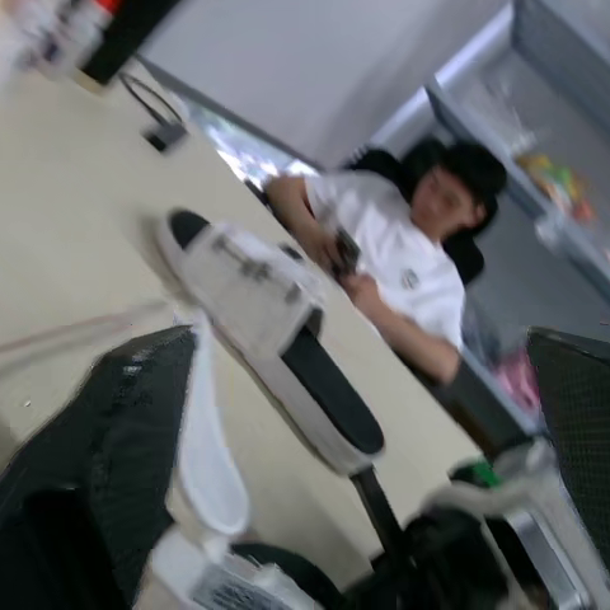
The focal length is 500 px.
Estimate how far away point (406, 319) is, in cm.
116.8
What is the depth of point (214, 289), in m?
0.371
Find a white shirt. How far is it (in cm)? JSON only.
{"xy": [418, 280], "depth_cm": 123.7}
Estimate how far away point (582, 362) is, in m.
0.082
